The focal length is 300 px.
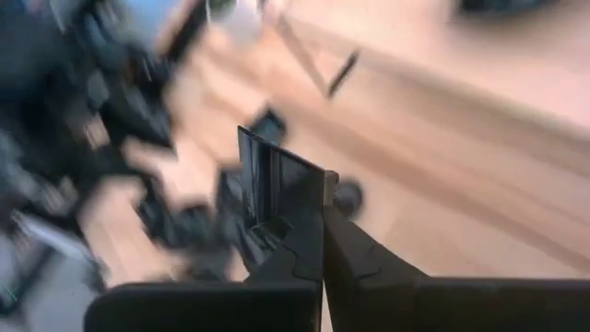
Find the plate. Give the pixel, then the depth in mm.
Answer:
(276, 188), 151 mm

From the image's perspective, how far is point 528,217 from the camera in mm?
279

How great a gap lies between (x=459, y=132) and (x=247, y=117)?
32.6cm

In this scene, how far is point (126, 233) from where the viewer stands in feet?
1.950

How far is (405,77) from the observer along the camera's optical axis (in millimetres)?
388

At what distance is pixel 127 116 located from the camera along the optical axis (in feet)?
0.848

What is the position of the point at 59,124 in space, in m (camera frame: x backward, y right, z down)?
(-0.228, -0.180, -0.033)

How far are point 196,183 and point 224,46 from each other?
293 millimetres

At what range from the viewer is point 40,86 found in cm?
21.8

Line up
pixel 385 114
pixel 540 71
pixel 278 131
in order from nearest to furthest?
pixel 540 71
pixel 385 114
pixel 278 131

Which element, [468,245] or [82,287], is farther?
[82,287]

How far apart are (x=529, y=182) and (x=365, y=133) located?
18.1cm

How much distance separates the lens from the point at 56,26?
0.682 ft

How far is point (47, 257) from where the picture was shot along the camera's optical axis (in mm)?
710

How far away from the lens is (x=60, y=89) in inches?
9.11

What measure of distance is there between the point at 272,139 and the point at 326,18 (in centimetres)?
21.3

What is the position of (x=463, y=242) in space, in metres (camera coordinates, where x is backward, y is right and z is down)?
(-0.300, 0.172, 0.074)

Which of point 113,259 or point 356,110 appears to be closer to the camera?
point 356,110
